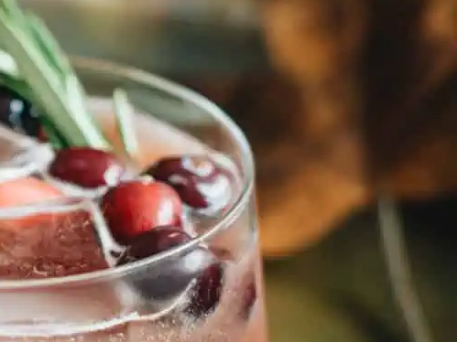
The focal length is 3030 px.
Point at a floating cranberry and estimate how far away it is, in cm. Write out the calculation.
Position in the image: (172, 266)
Edge pixels: (131, 241), (220, 289)
Span in pixels = sqrt((220 - 131)**2 + (289 - 241)**2) = 101 px
Actual span ~ 1.6 cm
Depth = focal length * actual span / span in pixels = 3030 * 1.6 / 101 = 48.0 cm
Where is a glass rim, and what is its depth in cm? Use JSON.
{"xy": [13, 283], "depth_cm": 47.3}
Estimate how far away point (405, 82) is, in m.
0.61
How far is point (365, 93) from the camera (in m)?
0.61
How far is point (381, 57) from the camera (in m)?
0.62
